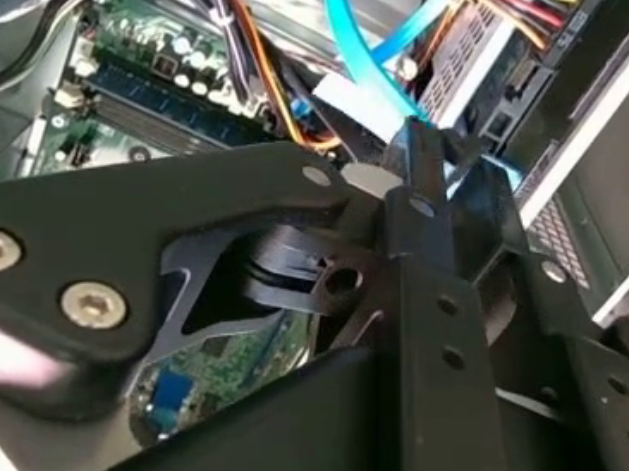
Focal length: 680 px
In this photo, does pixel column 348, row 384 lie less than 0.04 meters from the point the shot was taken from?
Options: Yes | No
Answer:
No
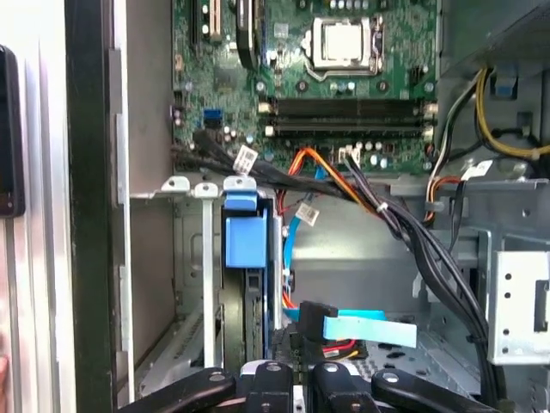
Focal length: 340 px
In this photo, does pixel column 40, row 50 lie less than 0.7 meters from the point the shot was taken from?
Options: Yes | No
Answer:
Yes
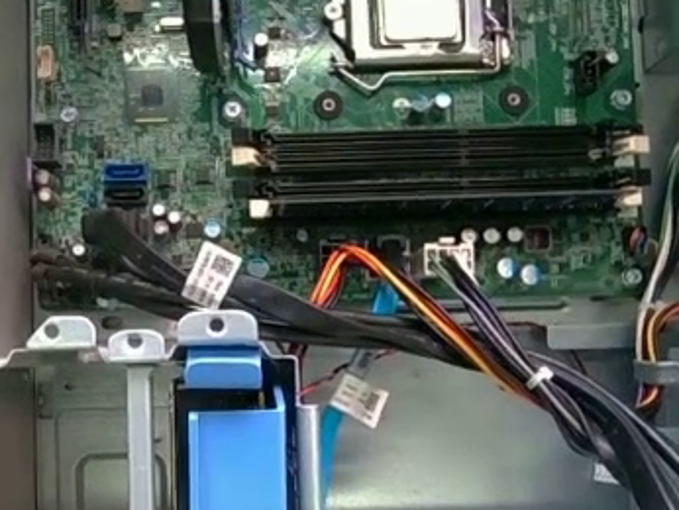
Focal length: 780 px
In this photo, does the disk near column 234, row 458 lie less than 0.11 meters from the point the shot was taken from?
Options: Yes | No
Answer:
No
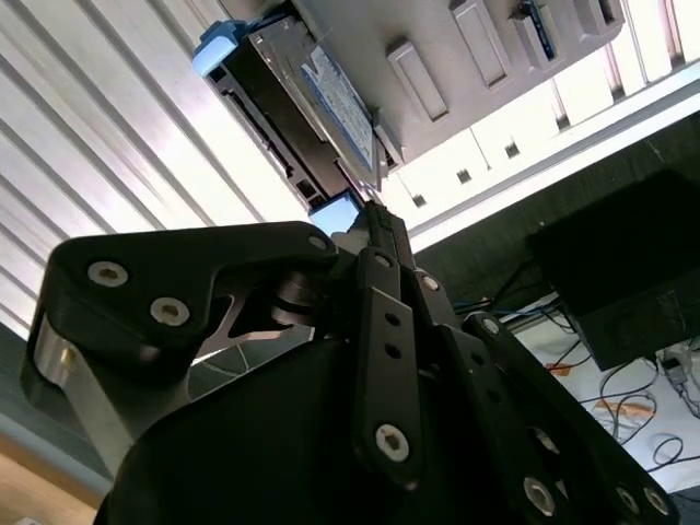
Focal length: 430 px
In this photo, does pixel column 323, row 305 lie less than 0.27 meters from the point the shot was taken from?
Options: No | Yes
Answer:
Yes
